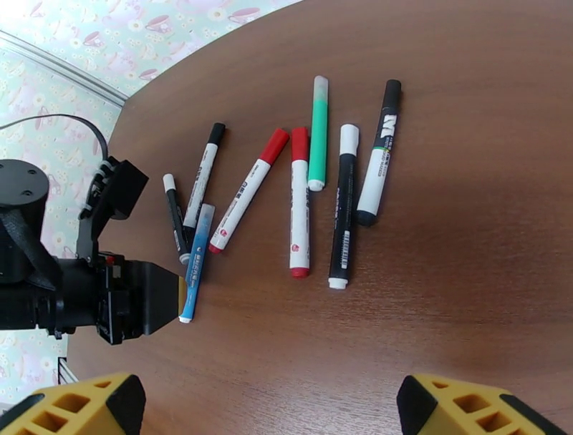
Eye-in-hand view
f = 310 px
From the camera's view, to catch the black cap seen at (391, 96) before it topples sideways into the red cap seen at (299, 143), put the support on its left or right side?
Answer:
left
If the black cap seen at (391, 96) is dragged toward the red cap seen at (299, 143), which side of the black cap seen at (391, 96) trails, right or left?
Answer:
right
